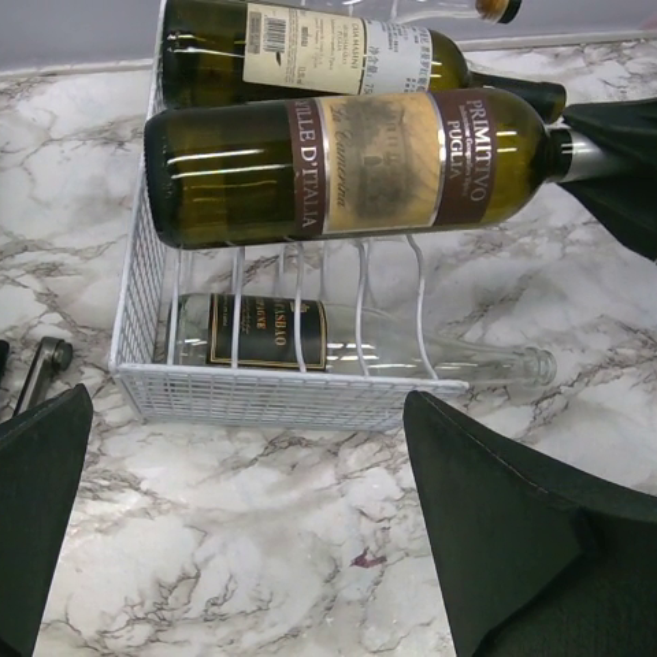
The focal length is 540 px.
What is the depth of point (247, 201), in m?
0.265
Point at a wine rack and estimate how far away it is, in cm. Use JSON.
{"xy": [234, 396], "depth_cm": 33.3}
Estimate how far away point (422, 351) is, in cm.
44.4
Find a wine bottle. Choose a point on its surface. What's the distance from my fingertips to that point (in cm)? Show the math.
Where the fingertips would meet: pixel (247, 403), depth ≈ 14.9 cm
Wine bottle: pixel (326, 167), depth ≈ 25.7 cm
Forward = object depth - fingertip depth = 25.7 - 14.9 = 10.8 cm
Right of the fingertips ≈ 3.3 cm
Down from the fingertips ≈ -9.9 cm
Straight-line distance = √(forward² + right² + down²) = √(10.8² + 3.3² + (-9.9)²) = 15.0 cm
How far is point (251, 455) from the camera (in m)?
0.423
